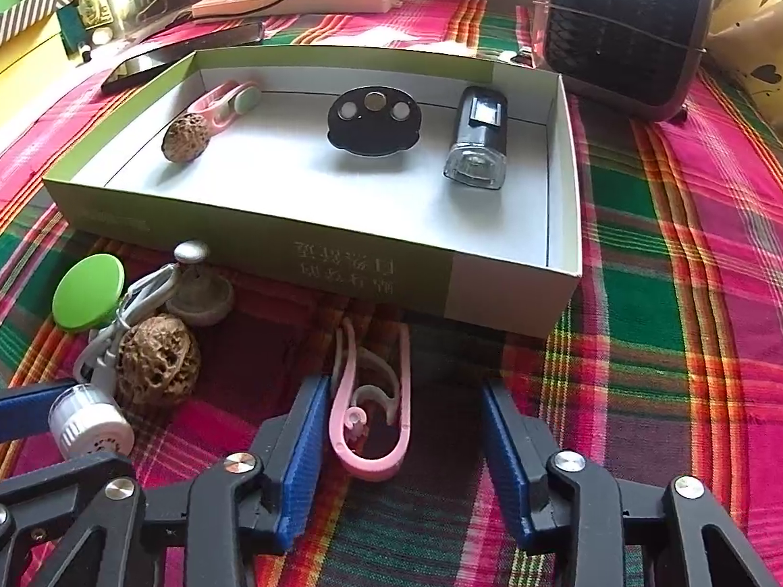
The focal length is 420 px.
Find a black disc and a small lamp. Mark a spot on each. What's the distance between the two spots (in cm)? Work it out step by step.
Black disc: pixel (374, 120), depth ≈ 19.1 cm
Small lamp: pixel (477, 137), depth ≈ 17.5 cm
Gap across the image ≈ 4.9 cm
Depth gap = 19.1 - 17.5 = 1.6 cm
Distance = sqrt(gap across the image^2 + depth gap^2) = sqrt(4.9^2 + 1.6^2) = 5.2 cm
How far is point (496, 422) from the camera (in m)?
0.095
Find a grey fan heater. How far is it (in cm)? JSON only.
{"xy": [626, 22], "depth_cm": 19.3}
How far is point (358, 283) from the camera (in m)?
0.137
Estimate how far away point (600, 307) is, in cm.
14.7
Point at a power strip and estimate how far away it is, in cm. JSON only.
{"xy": [302, 0], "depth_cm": 37.3}
